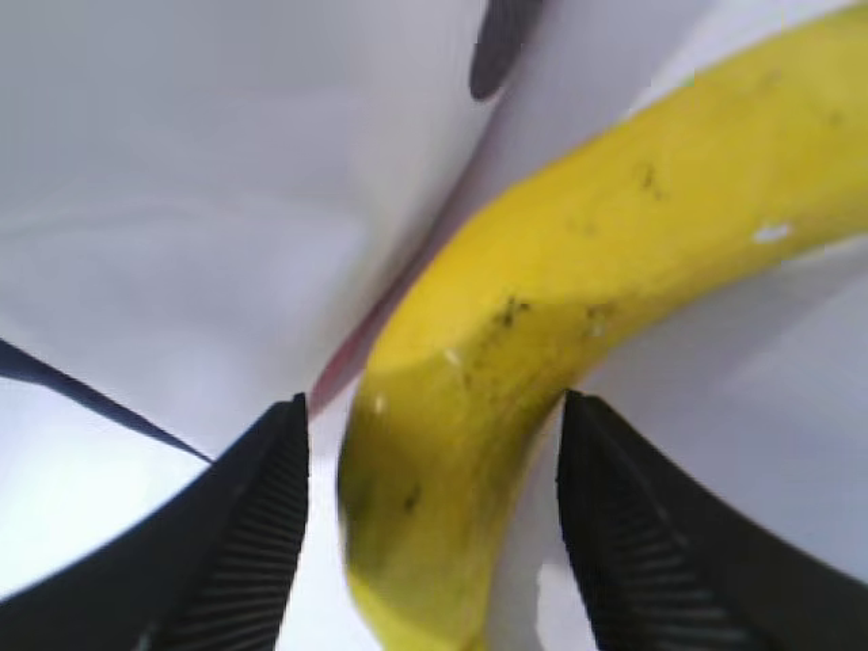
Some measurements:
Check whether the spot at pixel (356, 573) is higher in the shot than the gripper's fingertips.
no
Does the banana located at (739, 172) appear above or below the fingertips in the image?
above
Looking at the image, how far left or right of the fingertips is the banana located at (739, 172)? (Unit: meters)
right by 0.044
